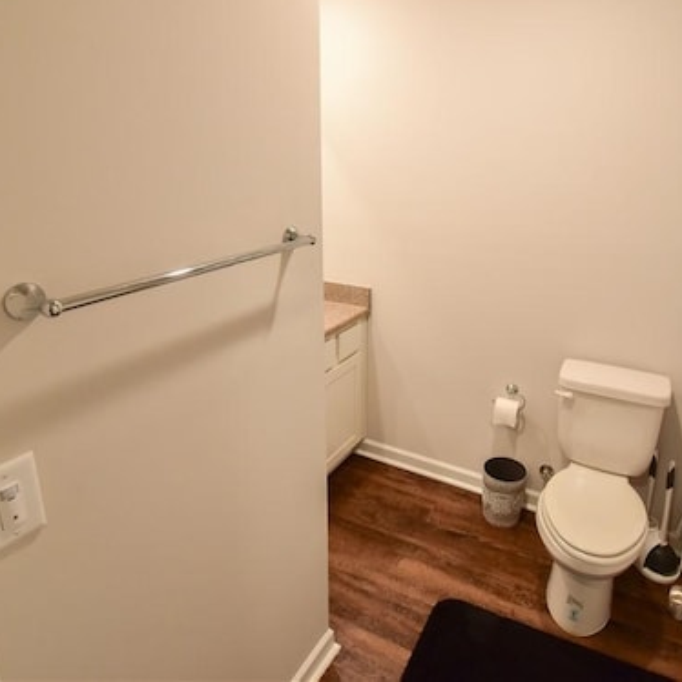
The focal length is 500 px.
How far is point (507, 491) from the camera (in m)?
2.258
